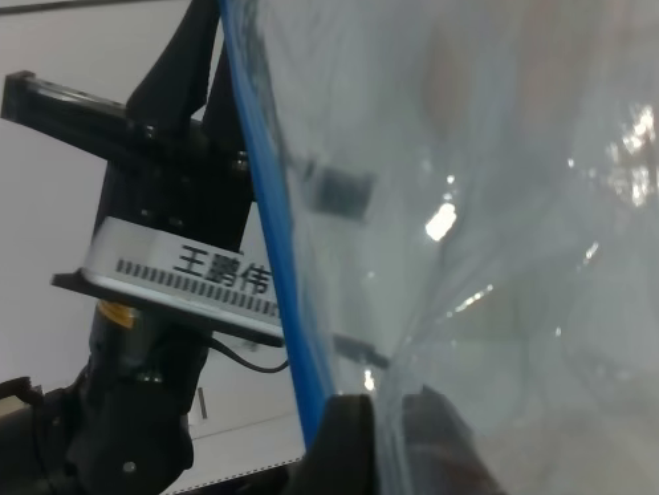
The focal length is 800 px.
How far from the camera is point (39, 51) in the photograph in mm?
712

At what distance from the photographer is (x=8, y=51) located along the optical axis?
0.708 m

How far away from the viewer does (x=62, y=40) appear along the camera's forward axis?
0.710m

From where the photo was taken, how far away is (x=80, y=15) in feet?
2.299

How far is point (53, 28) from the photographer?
70.3 centimetres
